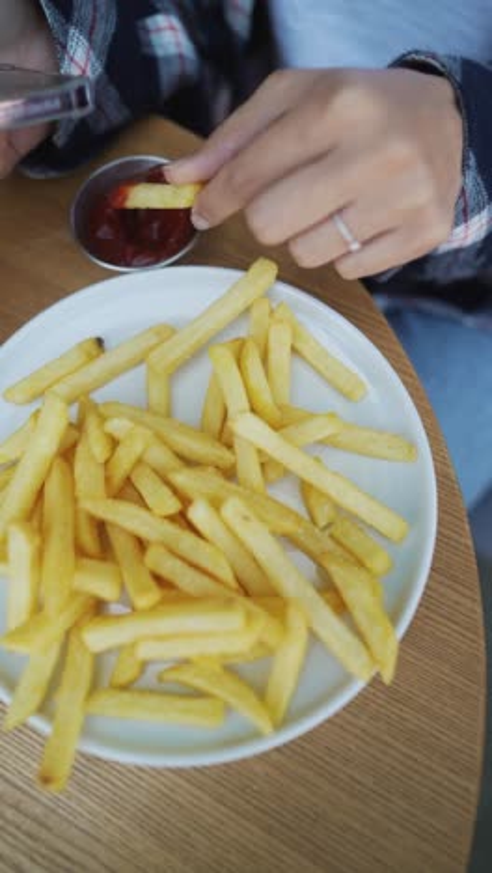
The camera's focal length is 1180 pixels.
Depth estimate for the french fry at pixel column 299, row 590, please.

47.3 cm

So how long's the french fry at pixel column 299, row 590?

9.0 cm

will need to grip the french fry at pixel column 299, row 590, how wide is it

1.1 cm

